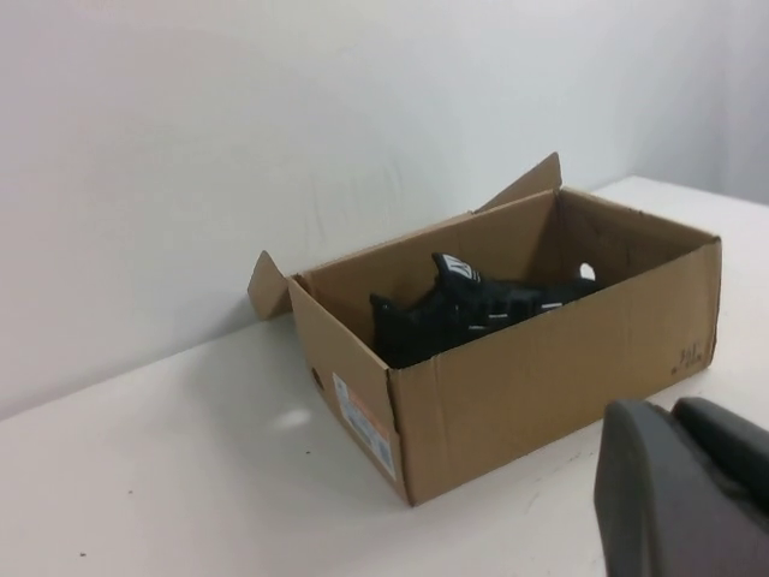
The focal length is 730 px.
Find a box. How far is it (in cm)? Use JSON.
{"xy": [541, 374], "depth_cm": 57.1}
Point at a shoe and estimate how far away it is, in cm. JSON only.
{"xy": [469, 313], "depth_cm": 66.4}
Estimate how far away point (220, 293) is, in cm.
86.6
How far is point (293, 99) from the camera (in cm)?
82.3
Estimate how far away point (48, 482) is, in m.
0.664
